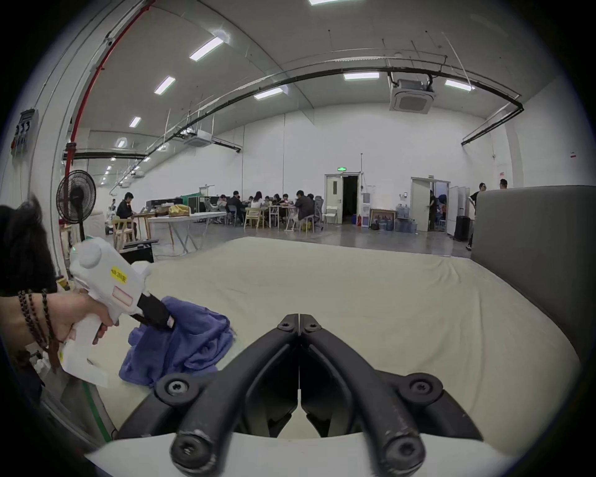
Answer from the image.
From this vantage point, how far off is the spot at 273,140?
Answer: ~7.56 m.
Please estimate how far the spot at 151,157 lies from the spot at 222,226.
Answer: ~8.05 m.
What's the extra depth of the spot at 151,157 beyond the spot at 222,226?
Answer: ~1.47 m.
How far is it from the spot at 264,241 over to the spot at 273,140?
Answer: ~7.73 m.
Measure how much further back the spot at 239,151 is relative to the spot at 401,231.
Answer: ~2.83 m.
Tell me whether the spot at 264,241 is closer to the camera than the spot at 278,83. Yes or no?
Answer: Yes.
